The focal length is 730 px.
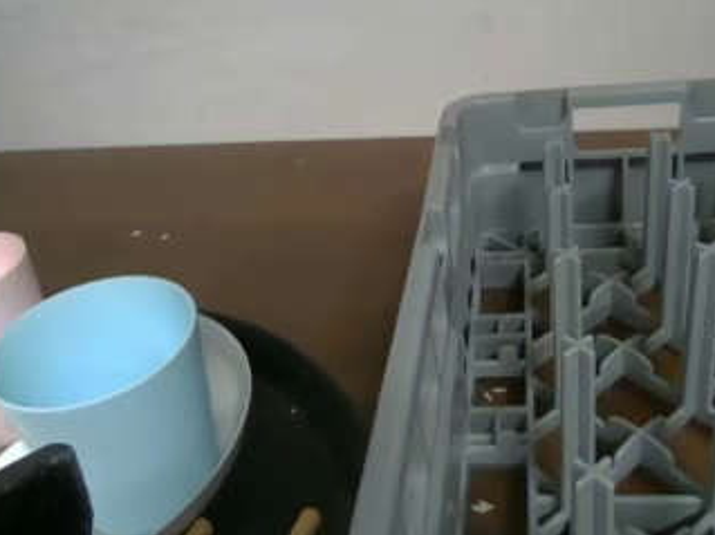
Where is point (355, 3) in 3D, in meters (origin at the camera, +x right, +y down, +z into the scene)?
(-0.001, -0.216, 0.583)

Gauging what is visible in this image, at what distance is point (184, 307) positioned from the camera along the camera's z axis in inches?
11.73

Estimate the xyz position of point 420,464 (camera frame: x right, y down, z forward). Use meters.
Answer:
(0.019, 0.057, 0.216)

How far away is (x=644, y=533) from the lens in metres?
0.262

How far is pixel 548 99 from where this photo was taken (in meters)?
0.402

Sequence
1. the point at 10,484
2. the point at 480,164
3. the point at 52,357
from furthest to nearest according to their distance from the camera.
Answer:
the point at 480,164 → the point at 52,357 → the point at 10,484

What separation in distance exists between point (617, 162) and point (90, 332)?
29.2cm

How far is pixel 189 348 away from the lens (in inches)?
11.39

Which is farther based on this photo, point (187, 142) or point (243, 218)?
point (187, 142)

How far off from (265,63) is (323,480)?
0.415 meters

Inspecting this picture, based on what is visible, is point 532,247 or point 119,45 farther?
point 119,45

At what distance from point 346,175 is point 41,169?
0.306 metres

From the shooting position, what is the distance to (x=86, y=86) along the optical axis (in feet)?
2.258

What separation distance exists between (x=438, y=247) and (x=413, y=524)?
0.363ft

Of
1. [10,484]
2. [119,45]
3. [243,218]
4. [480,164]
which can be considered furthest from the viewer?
[119,45]

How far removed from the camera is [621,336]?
355 millimetres

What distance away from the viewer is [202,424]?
31.2cm

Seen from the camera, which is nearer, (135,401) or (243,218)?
(135,401)

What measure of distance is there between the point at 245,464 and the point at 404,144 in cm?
35.4

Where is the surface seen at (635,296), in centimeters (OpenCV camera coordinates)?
(14.4, 1.5, 36.5)

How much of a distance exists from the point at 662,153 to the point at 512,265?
10.4 cm

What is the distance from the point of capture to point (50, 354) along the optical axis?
1.027 feet

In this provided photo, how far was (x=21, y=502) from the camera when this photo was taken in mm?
86
